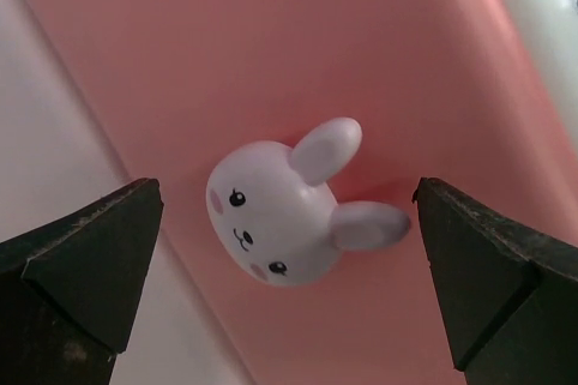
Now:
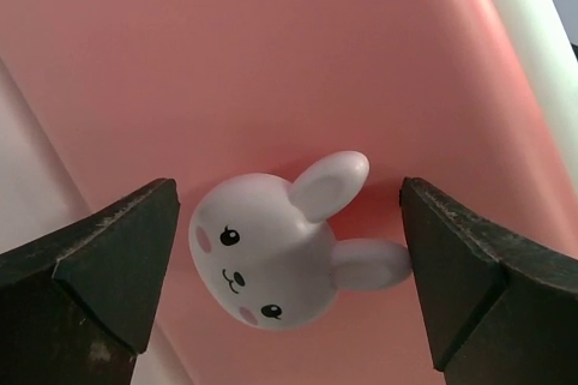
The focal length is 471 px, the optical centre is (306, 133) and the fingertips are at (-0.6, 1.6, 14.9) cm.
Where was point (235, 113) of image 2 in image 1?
[245, 90]
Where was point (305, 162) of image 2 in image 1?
[307, 129]
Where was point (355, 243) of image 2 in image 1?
[355, 205]
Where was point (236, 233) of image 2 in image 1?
[242, 195]
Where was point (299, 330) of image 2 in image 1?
[306, 285]
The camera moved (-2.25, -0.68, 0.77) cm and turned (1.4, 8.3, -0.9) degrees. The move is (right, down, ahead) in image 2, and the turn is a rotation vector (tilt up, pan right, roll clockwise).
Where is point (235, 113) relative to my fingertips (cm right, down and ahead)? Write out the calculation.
In image 1: (245, 90)
Lens distortion: small
Corrected for the turn = (245, 90) rotated by (-1.4, -8.3, 0.9) degrees = (175, 99)
Parallax in x = 175 − 235 = -60 px
Pixels from centre = 175 − 306 = -131 px
Depth = (focal length × move right − pixels from centre × move ahead) / parallax = (471 × (-2.25) − (-131) × 0.77) / (-60) = (-1059.75 − (-100.87)) / (-60) = -958.88 / (-60) = 16.0 cm
Right of the camera = (x − centre x) × depth / focal length = (235 − 306) × 16.0 / 471 = -2.4 cm
Down from the camera = (y − centre y) × depth / focal length = (113 − 133) × 16.0 / 471 = -0.7 cm
Offset = (right, down, depth) − fingertips = (-2.4, -0.7, 16.0) − (-0.6, 1.6, 14.9) = (-1.8, -2.3, 1.1) cm
Would closing now pinch that exact spot? no
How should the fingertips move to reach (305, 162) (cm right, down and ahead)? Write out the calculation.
In image 1: (307, 129)
Lens distortion: small
Corrected for the turn = (307, 129) rotated by (-1.4, -8.3, 0.9) degrees = (238, 140)
Parallax in x = 238 − 305 = -67 px
Pixels from centre = 238 − 306 = -68 px
Depth = (focal length × move right − pixels from centre × move ahead) / parallax = (471 × (-2.25) − (-68) × 0.77) / (-67) = (-1059.75 − (-52.36)) / (-67) = -1007.39 / (-67) = 15.0 cm
Right of the camera = (x − centre x) × depth / focal length = (305 − 306) × 15.0 / 471 = 0.0 cm
Down from the camera = (y − centre y) × depth / focal length = (162 − 133) × 15.0 / 471 = 0.9 cm
Offset = (right, down, depth) − fingertips = (0.0, 0.9, 15.0) − (-0.6, 1.6, 14.9) = (0.6, -0.7, 0.1) cm
Would closing now pinch that exact spot? maybe
